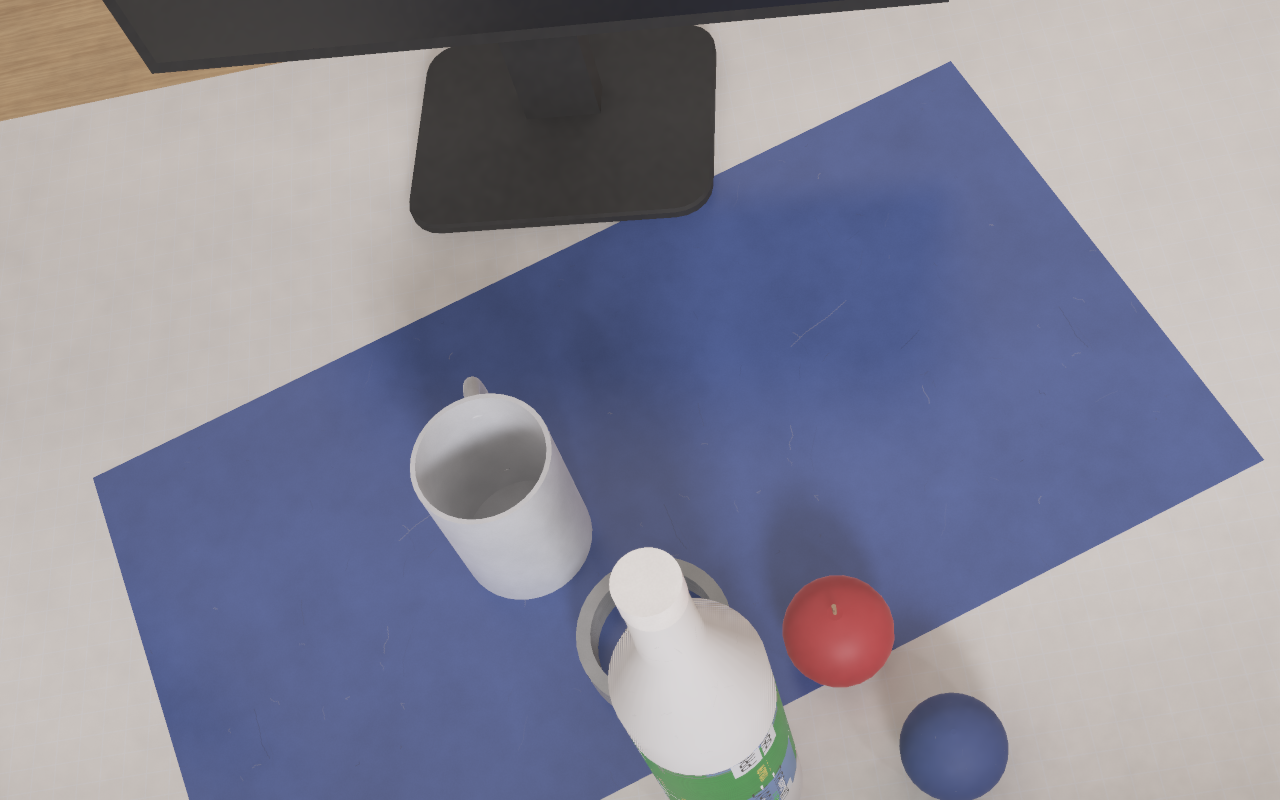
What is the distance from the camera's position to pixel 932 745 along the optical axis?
822mm

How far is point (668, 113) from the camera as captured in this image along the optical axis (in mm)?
1115

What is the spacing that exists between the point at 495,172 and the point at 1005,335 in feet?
1.243

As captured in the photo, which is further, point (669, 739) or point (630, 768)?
point (630, 768)

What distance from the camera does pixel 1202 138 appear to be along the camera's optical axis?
1038mm

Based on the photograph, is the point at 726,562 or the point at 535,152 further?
the point at 535,152

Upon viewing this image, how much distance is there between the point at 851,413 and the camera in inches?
38.80

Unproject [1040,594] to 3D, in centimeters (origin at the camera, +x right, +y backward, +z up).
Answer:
(23.4, -90.8, -11.3)

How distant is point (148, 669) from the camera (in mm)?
986

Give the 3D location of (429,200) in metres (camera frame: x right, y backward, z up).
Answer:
(-0.151, -1.115, 0.143)

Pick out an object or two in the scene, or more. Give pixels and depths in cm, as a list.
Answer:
- monitor [493,129]: 113.6 cm
- ball [953,747]: 81.7 cm

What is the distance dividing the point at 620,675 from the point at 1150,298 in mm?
474

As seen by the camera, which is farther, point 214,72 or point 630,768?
point 214,72

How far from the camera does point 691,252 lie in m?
1.066

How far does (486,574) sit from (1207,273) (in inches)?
19.38

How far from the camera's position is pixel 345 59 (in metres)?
1.210

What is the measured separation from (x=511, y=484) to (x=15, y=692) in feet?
1.127

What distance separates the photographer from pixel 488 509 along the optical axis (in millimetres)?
994
